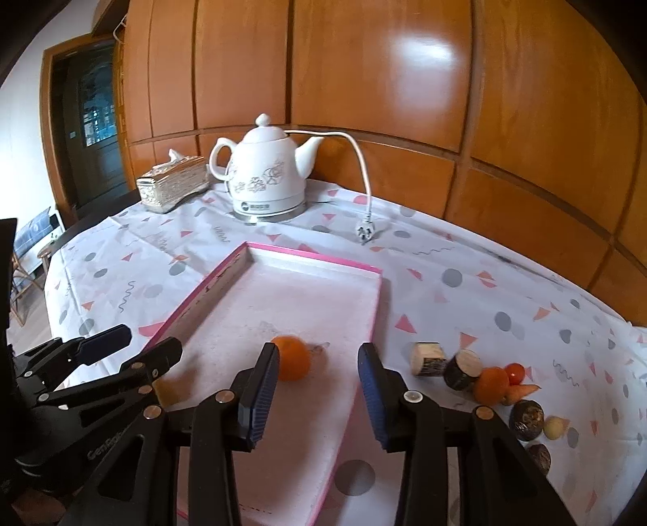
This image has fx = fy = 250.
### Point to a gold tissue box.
column 172, row 184

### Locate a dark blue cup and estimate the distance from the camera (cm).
I can't see the dark blue cup here.

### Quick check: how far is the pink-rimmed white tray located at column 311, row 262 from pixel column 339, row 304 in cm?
about 6.8 cm

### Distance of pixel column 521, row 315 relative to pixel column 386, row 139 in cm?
about 38.2 cm

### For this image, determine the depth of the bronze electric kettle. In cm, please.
No bronze electric kettle in view, so I can't say.

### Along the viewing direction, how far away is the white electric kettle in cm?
about 37.8 cm

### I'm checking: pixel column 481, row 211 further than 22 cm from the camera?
yes

